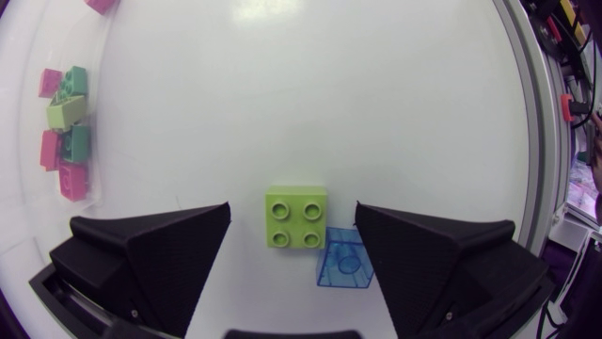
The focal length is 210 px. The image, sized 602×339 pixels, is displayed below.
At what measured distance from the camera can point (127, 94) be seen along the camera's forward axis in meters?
0.127

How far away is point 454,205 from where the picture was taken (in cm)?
11.8

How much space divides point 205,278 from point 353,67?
13.6 cm

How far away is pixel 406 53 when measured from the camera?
0.375 ft

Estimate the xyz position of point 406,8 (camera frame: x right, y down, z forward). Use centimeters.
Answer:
(8.3, -10.5, 11.2)

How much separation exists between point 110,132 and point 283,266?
17.3 cm

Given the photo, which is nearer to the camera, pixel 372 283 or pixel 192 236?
pixel 192 236

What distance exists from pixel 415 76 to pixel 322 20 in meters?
0.070

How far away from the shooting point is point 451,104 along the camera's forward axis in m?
0.115

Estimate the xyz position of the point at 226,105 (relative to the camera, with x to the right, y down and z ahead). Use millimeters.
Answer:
(-40, -29, 123)

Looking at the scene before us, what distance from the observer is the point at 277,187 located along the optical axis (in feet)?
0.384

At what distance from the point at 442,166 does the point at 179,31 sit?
20.8 cm

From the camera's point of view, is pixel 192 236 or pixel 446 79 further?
pixel 446 79

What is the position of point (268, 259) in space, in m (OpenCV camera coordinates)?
(-0.016, 0.069, 0.128)

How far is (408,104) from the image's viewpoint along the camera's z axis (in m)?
0.117

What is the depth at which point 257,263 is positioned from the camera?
0.421 ft

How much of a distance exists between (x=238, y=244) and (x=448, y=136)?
15.8 cm

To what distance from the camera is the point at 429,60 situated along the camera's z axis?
0.114 metres

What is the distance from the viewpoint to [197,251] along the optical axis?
0.072 metres

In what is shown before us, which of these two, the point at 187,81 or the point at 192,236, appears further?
the point at 187,81

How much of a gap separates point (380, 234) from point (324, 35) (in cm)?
11.5
